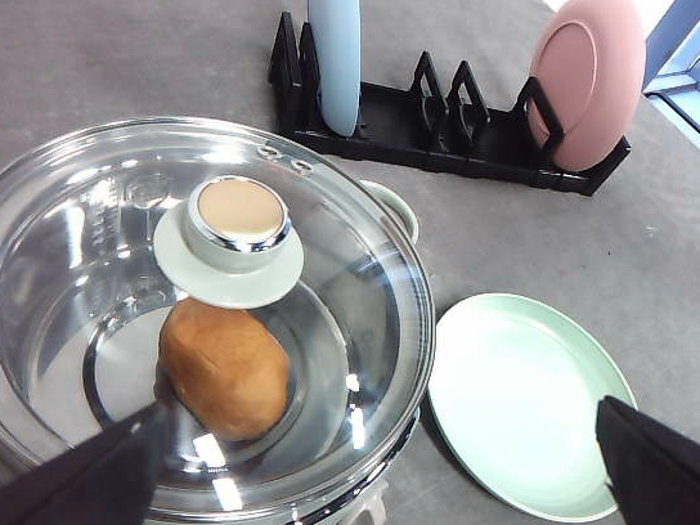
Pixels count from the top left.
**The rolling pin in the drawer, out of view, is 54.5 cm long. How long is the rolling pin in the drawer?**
The rolling pin is 54.5 cm long.

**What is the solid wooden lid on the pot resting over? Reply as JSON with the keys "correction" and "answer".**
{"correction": "the lid is clear and see-through, not solid wood", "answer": "a pot with a brown, rounded item visible inside"}

**What's the as-the-crow-flies distance from the potato at (x=223, y=369) to the lid knob at (x=236, y=218)? Tell me briefly.**
Straight line: 10.0 centimeters.

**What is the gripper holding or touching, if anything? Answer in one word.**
Nothing

**Compute the depth of the pink plate at (x=587, y=75) in camera coordinates. Tell me briefly.**
61.9 centimeters, roughly.

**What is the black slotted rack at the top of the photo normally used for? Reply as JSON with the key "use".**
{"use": "holding plates or dishes upright"}

